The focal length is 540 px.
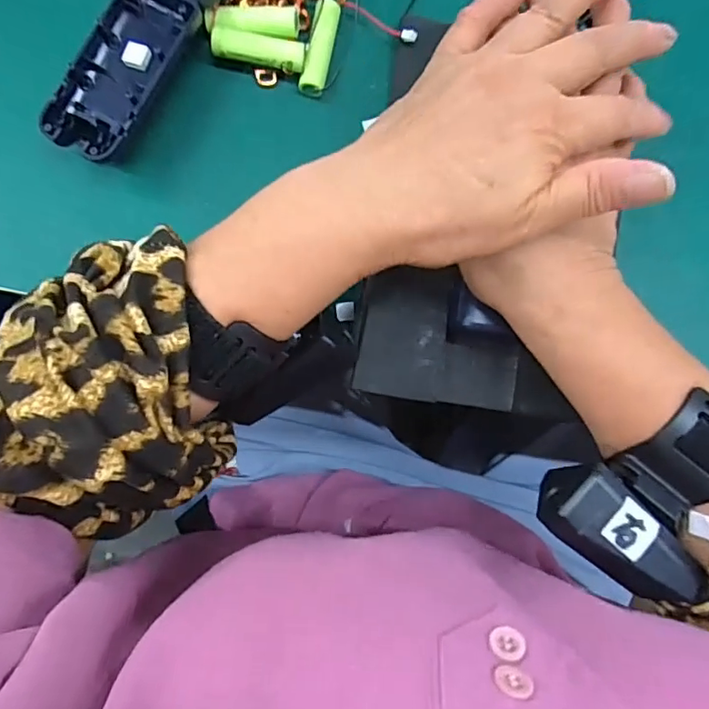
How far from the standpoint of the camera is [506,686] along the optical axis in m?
0.177

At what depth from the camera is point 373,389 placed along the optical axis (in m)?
0.279

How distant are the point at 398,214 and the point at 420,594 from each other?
0.469ft

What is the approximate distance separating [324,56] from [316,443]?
0.310 meters

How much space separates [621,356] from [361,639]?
0.154m

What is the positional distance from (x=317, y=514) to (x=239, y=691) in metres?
0.250

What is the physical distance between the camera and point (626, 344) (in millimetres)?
234

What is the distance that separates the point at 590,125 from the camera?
213 mm

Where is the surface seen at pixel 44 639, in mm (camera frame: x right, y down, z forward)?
(-92, 85, 159)

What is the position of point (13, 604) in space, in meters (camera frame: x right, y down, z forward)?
(-0.112, 0.082, 0.176)

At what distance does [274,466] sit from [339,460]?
5.9cm

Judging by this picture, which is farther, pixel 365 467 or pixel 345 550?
pixel 365 467

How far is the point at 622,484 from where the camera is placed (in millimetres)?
237

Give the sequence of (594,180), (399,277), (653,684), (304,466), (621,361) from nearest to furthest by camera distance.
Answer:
(653,684)
(594,180)
(621,361)
(399,277)
(304,466)

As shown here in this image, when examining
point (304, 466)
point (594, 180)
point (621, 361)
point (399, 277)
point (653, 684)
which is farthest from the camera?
point (304, 466)

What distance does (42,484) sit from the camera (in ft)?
0.626

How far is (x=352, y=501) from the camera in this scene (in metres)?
0.417

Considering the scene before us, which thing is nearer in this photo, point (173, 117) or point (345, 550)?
point (345, 550)

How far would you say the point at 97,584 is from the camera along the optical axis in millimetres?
196

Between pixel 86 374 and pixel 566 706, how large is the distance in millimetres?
193

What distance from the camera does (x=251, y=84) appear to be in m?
0.302

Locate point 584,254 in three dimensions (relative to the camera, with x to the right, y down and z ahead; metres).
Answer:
(0.100, -0.044, 0.236)

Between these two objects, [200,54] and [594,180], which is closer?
[594,180]
